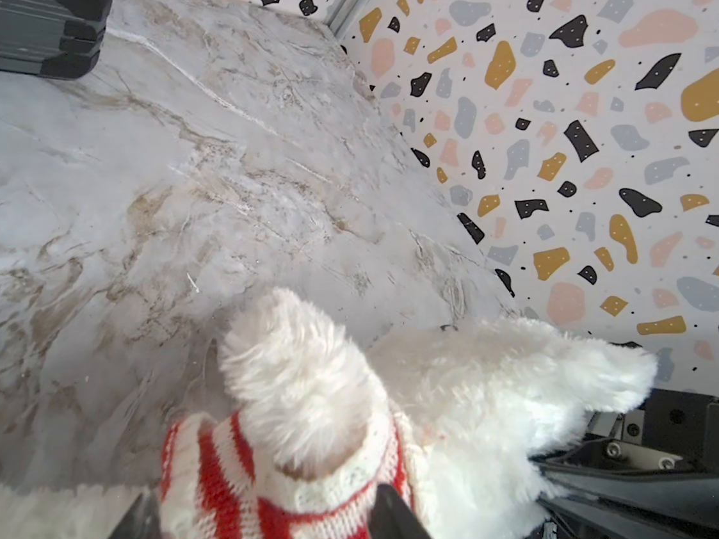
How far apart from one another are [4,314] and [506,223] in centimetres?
70.7

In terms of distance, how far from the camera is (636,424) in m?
0.249

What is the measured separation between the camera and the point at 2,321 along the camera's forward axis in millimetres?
225

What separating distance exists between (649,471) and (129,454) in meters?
0.257

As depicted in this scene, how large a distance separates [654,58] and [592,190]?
163mm

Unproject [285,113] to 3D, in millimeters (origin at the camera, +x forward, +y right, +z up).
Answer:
(549, -99, 186)

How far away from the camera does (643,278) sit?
0.698 m

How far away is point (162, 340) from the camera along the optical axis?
292 mm

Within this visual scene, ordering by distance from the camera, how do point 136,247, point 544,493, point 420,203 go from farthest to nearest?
point 420,203 > point 136,247 > point 544,493

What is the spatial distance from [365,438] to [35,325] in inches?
8.95

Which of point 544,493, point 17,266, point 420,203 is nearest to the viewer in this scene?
point 544,493

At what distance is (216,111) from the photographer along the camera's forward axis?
0.460 meters

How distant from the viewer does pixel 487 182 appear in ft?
2.531

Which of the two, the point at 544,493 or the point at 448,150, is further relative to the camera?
the point at 448,150

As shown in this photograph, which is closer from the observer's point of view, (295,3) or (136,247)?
(136,247)

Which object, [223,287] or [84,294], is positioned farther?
[223,287]

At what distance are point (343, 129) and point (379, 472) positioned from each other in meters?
0.543

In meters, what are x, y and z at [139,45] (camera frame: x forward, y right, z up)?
(0.429, -0.238, 0.227)

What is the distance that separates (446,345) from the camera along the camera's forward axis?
0.219 meters

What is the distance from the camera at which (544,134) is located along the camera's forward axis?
722 millimetres

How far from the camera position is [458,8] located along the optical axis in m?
0.743

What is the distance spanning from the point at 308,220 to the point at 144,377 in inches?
9.79

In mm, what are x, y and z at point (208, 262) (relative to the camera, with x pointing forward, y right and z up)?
(353, -131, 5)
